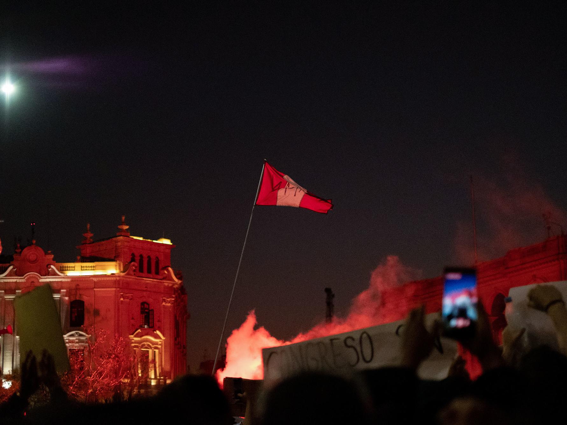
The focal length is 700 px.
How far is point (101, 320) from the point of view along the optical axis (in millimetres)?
55566

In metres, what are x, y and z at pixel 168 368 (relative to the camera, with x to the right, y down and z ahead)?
(-9.64, 13.14, 58.55)

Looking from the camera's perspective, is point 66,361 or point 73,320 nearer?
point 66,361

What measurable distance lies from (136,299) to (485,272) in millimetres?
29209

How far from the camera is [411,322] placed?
3560 mm

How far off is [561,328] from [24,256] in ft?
193

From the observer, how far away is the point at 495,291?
4133 centimetres

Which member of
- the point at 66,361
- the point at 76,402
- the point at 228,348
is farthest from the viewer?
the point at 228,348

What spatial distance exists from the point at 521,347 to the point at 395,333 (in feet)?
2.99

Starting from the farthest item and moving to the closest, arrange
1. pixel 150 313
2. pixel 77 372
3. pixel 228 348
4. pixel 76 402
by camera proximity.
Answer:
pixel 150 313 → pixel 77 372 → pixel 228 348 → pixel 76 402

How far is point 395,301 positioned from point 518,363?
48.3 metres

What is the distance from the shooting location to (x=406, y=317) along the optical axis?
3.68m

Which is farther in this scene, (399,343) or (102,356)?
(102,356)

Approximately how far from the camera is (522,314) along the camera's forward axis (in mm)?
5077

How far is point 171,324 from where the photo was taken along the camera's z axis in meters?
59.8

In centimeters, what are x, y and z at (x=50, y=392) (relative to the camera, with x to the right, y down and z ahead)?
(-163, 126, 485)

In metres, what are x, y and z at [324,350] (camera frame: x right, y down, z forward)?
(0.32, 1.10, 5.56)

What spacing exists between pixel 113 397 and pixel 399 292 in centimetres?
4966

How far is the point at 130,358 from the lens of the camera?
54.5 m

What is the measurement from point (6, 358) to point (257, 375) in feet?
107

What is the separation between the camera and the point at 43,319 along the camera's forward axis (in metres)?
10.8

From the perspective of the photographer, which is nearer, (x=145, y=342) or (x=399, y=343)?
(x=399, y=343)

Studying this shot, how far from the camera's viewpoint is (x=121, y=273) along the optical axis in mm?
57015
